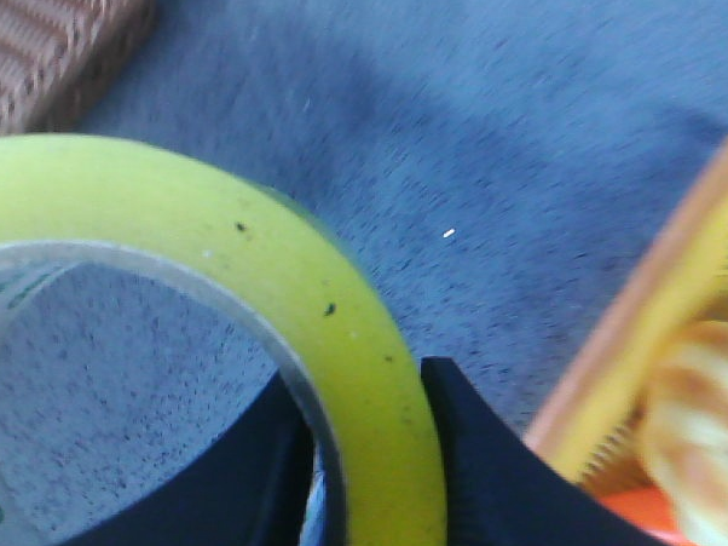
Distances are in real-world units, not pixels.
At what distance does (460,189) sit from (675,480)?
158 millimetres

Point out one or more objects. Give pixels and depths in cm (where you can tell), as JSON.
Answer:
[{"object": "yellow tape", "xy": [288, 281], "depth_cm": 8.3}, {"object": "brown wicker basket", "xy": [45, 33], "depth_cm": 30.2}, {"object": "yellow basket", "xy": [663, 342]}]

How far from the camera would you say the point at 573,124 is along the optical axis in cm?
30.4

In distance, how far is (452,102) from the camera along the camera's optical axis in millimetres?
314

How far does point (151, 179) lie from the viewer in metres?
0.081

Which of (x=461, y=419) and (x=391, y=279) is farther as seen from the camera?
(x=391, y=279)

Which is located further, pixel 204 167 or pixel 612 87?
pixel 612 87

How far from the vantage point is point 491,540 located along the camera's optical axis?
0.061 meters

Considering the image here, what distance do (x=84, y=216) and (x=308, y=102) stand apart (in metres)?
0.260

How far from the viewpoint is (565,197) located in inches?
11.56

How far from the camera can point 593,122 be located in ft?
0.993

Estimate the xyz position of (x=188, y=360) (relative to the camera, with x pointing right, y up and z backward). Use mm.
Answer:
(-87, -43, -299)

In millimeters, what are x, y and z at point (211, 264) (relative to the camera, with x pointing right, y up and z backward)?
(-21, 1, -81)

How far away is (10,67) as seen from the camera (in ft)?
0.978

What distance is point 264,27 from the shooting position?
0.339 m

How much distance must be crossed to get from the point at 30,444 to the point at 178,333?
88 millimetres

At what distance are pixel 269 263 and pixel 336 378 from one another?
0.75 inches

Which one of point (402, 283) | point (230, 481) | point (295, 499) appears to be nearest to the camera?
point (230, 481)
